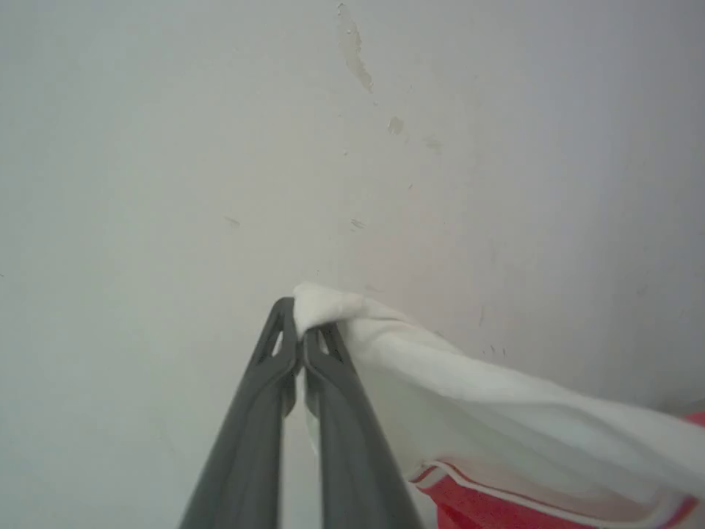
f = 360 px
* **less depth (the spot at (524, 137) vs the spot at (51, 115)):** The spot at (51, 115).
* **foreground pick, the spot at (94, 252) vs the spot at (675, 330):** The spot at (94, 252).
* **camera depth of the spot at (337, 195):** 12.7 in.
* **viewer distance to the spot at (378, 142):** 12.7 in.
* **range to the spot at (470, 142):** 13.7 in.
